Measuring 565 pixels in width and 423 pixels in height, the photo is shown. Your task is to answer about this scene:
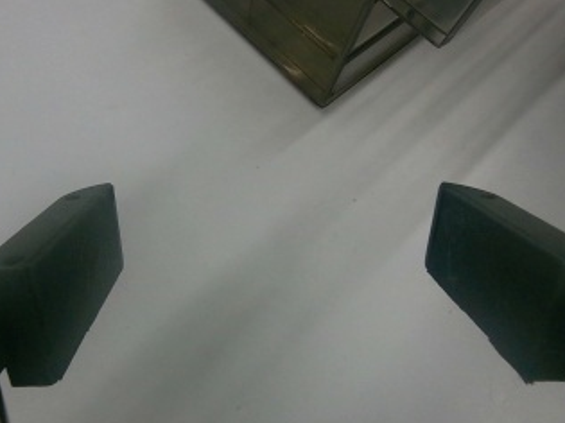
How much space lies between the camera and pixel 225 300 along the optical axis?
0.168 meters

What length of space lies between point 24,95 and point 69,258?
0.159m

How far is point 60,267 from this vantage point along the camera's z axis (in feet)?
0.223

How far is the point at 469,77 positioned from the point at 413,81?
0.124 feet

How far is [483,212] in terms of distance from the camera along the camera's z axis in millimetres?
89

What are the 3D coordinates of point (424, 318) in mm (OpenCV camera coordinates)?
(64, 49, 184)

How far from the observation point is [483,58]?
0.257 metres

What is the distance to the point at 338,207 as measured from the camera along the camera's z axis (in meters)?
0.196

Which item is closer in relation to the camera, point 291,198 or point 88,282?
point 88,282

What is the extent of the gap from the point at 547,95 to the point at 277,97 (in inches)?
6.80

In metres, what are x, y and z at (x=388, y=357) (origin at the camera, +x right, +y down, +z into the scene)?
(0.046, 0.064, 0.174)

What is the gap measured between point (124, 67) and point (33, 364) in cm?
17.9

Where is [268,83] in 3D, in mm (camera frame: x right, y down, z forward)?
(-8, -71, 216)

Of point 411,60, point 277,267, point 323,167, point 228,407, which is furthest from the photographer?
point 411,60

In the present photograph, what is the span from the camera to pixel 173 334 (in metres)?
0.159

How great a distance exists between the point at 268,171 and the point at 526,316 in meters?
0.135

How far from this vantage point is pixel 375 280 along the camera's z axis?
186mm

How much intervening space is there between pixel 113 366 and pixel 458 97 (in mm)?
233

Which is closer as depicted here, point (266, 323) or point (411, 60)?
point (266, 323)

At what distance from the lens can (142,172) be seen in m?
0.182

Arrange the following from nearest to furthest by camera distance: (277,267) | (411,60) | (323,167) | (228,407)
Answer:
(228,407), (277,267), (323,167), (411,60)

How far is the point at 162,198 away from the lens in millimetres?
179

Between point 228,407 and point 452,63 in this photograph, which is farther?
point 452,63
